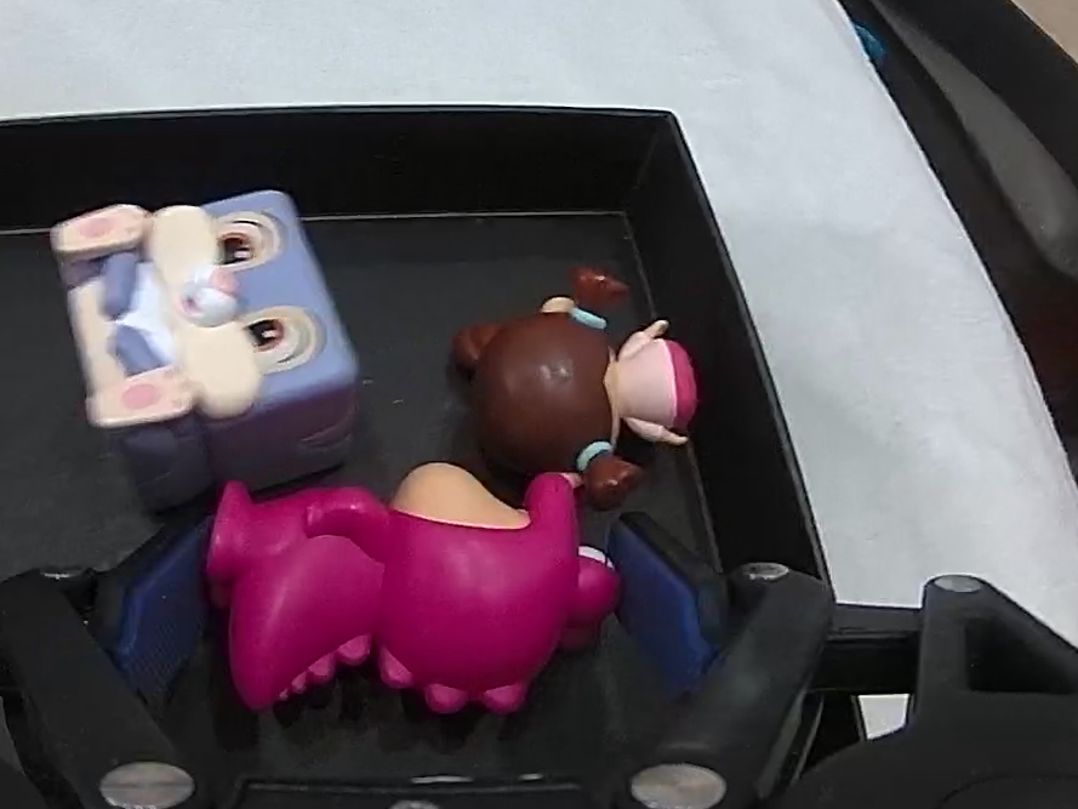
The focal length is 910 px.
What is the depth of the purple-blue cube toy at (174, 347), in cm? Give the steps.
Physical size ≈ 4.4 cm
Endpoints: (82, 367), (336, 315)
Apparent size = √((336 − 82)² + (367 − 315)²) = 259 px
Depth = focal length × physical size ÷ apparent size = 910 × 4.4 ÷ 259 = 15.5 cm
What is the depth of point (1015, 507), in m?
0.181
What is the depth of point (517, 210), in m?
0.215
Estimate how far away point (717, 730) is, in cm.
6.4
